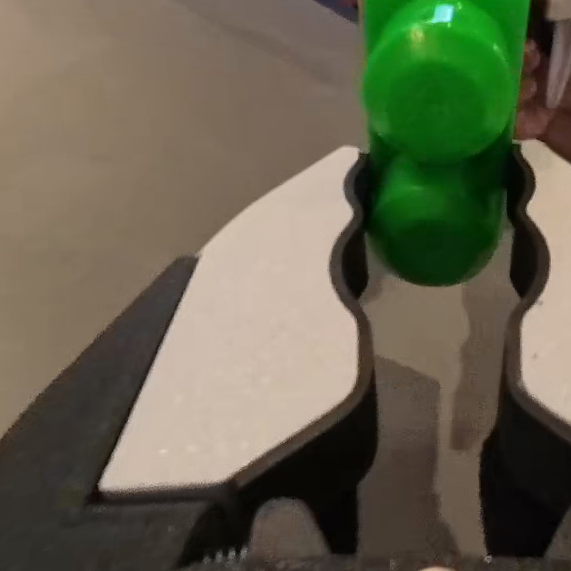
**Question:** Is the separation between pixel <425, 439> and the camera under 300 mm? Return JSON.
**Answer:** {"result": true}

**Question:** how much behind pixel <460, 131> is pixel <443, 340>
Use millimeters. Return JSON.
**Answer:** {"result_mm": 160}

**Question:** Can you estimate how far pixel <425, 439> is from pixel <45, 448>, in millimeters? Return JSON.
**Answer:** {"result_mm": 174}

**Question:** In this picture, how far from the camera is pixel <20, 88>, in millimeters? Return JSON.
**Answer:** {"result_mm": 264}

